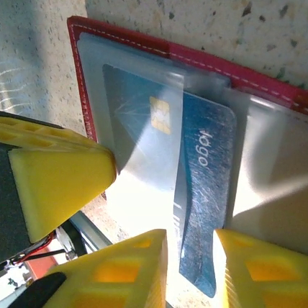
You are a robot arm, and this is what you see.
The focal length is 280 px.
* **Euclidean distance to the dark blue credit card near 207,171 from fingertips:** 2.7 cm
